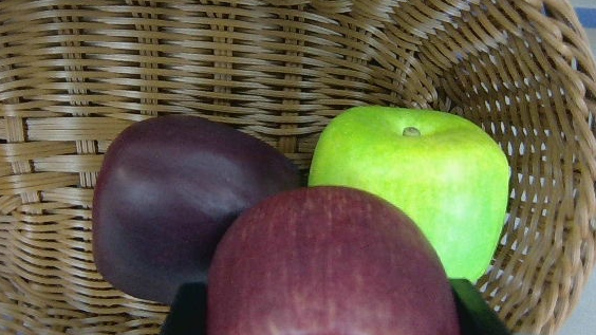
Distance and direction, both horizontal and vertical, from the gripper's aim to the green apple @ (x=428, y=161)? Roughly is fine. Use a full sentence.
The end effector points straight at the green apple @ (x=428, y=161) after shifting 4 cm to the right and 4 cm up.
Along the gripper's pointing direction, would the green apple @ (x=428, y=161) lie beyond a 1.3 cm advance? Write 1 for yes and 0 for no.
1
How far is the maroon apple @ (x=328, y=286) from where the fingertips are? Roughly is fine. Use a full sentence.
The maroon apple @ (x=328, y=286) lies roughly 4 cm from the fingertips.
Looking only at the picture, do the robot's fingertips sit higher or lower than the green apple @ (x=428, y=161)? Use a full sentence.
In the picture, the robot's fingertips appear lower than the green apple @ (x=428, y=161).
